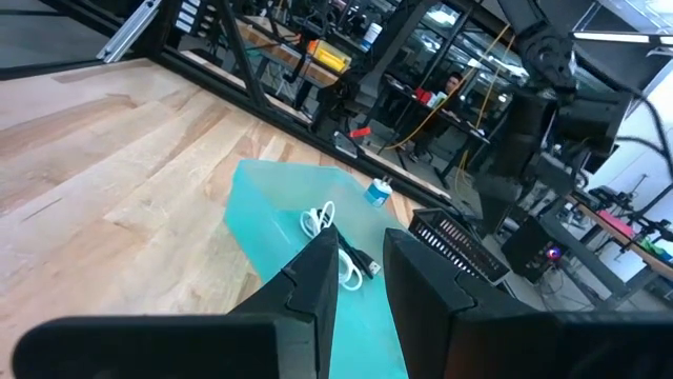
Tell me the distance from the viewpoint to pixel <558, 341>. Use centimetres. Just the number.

4

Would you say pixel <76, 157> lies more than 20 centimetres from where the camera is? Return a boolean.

True

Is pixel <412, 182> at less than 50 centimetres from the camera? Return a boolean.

False

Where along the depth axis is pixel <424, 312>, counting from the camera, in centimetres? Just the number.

7

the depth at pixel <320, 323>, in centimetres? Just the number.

6

